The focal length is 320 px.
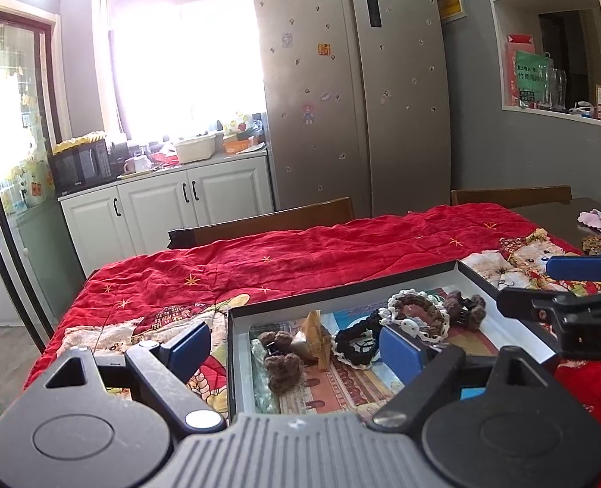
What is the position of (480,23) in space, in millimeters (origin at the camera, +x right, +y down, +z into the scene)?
(831, -1025, 1047)

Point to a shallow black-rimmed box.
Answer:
(345, 292)

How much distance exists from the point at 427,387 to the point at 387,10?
1.623 m

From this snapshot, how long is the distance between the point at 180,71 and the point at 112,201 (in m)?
0.993

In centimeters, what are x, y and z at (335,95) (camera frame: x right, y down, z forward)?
(15.6, -65.9, 131.7)

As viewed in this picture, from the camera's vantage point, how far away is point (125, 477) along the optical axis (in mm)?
38

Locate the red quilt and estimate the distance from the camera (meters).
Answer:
(302, 247), 0.584 meters

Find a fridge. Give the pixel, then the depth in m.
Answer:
[354,83], 1.304 m

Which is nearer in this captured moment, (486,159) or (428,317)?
(428,317)

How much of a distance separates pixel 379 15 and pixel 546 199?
1.076m

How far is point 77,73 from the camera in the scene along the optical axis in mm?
1634

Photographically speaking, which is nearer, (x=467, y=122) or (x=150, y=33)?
(x=467, y=122)

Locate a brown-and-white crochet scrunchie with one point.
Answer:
(416, 310)

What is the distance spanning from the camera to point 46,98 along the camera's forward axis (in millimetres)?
1538

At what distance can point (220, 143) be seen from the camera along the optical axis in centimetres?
189.9

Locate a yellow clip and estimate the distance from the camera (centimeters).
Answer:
(315, 336), 31.5 centimeters

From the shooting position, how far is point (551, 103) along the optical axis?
2.908ft

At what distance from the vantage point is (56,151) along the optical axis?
1522mm

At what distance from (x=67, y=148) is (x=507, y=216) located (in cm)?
216.7

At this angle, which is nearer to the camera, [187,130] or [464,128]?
[464,128]

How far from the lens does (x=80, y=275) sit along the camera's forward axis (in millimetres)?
1898

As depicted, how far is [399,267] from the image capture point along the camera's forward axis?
492mm
